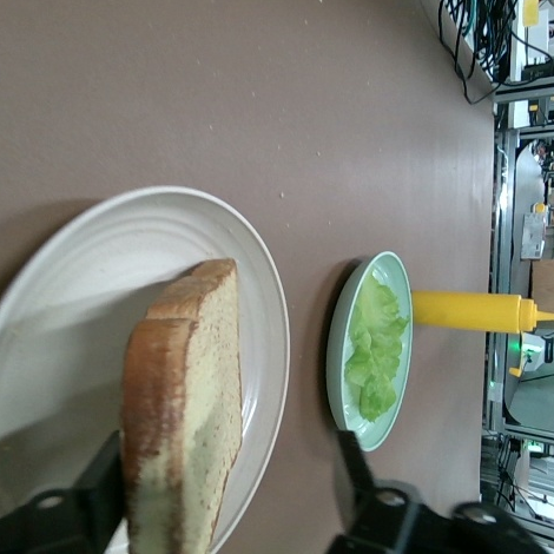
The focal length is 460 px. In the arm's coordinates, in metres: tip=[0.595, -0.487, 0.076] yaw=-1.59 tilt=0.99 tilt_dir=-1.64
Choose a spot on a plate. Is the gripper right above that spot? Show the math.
Plate: at (60, 307)
Where the gripper would land: (212, 441)
Gap right in the image ≈ -0.016 m
Gap up in the image ≈ 0.048 m
Image right, in the arm's axes = (cos(yaw), sin(yaw)) = (cos(-1.59), sin(-1.59)) = (-0.019, -1.000)
Image up, in the arm's axes = (-sin(yaw), cos(yaw)) = (1.000, -0.019)
Move = gap right × image right + gap up × image up = -0.016 × (-0.019, -1.000) + 0.048 × (1.000, -0.019) = (0.048, 0.015) m
Target = tip + move = (0.595, -0.487) + (0.048, 0.015) = (0.643, -0.472) m
Length of the move = √(0.048² + 0.015²) = 0.050 m
Lined up (within 0.02 m)? 0.050 ≥ 0.02, so no
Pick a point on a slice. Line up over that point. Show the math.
Slice: at (192, 389)
Where the gripper would land: (212, 441)
Gap right in the image ≈ -0.030 m
Gap up in the image ≈ 0.033 m
Image right, in the arm's axes = (cos(yaw), sin(yaw)) = (cos(-1.59), sin(-1.59)) = (-0.019, -1.000)
Image up, in the arm's axes = (-sin(yaw), cos(yaw)) = (1.000, -0.019)
Move = gap right × image right + gap up × image up = -0.030 × (-0.019, -1.000) + 0.033 × (1.000, -0.019) = (0.034, 0.029) m
Target = tip + move = (0.595, -0.487) + (0.034, 0.029) = (0.629, -0.458) m
Length of the move = √(0.034² + 0.029²) = 0.045 m
Lined up to begin with (within 0.02 m)? 0.045 ≥ 0.02, so no
